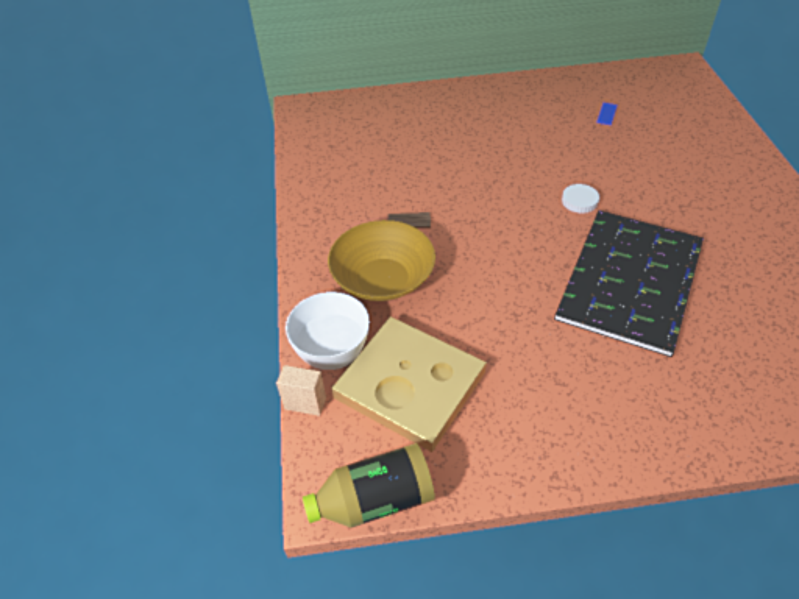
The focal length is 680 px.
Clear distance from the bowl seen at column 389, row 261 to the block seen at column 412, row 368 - 2.4 cm
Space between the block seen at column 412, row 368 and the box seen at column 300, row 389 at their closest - 1.0 cm
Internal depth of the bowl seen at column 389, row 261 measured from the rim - 4.2 cm
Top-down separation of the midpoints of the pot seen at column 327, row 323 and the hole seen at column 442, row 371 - 16.3 cm
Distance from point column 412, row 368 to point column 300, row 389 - 14.7 cm
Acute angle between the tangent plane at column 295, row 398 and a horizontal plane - 90°
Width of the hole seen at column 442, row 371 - 2.9 cm
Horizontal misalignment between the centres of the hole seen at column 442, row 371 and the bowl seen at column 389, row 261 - 20.2 cm
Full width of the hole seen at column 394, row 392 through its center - 4.9 cm
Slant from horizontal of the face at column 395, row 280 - 1°
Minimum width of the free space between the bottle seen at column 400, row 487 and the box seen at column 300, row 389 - 9.7 cm
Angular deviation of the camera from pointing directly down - 41°
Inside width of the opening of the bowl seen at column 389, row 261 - 15.0 cm
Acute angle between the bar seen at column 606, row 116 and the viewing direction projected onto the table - 23°
